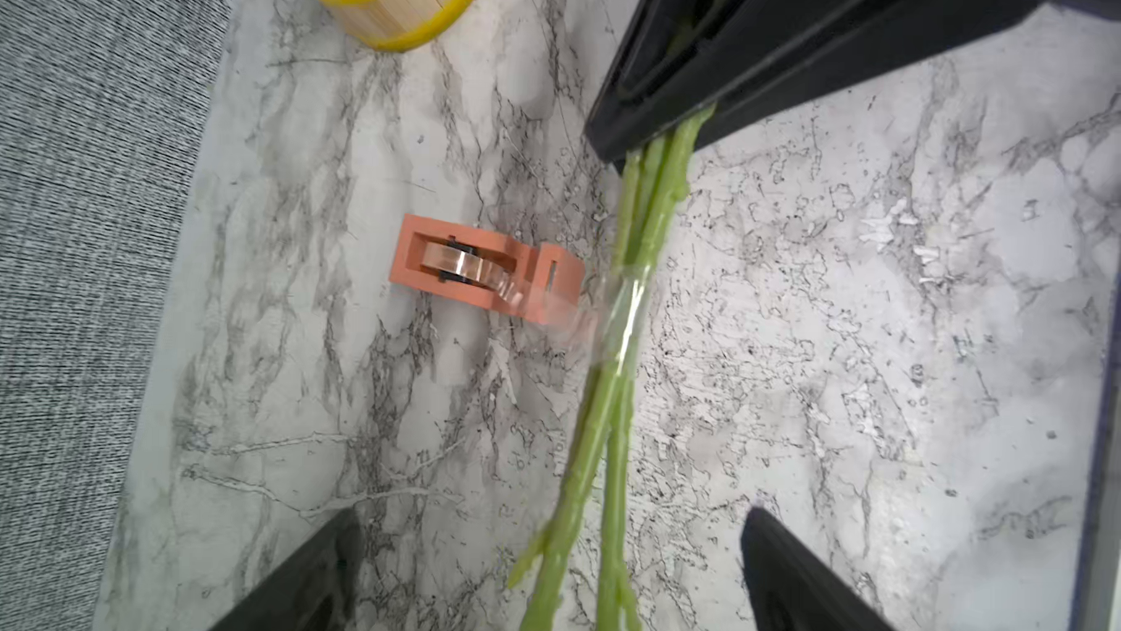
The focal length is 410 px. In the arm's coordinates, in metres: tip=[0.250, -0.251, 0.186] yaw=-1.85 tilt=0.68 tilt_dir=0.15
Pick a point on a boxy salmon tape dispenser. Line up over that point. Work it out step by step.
Boxy salmon tape dispenser: at (409, 259)
Spot straight below the gripper: (630, 422)
Offset right in the image ≈ -0.128 m
Offset up in the image ≈ 0.094 m
Image right, in the arm's axes = (cos(yaw), sin(yaw)) = (cos(-1.85), sin(-1.85)) = (-0.276, -0.961)
Image up, in the arm's axes = (-sin(yaw), cos(yaw)) = (0.961, -0.276)
Move = offset right × image right + offset up × image up = -0.128 × (-0.276, -0.961) + 0.094 × (0.961, -0.276) = (0.126, 0.097) m
New position = tip + move = (0.250, -0.251) + (0.126, 0.097) = (0.376, -0.154) m
Distance to move = √(0.126² + 0.097²) = 0.159 m
Lined up before the move (within 0.02 m)? 0.159 ≥ 0.02, so no
